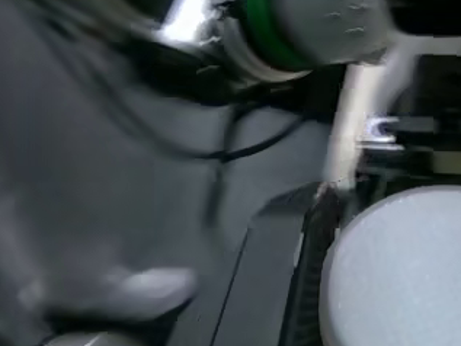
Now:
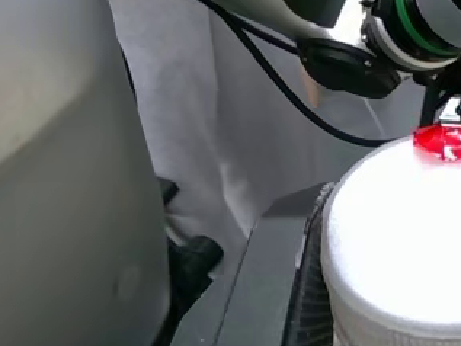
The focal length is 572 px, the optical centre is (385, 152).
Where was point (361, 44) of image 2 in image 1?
[208, 47]
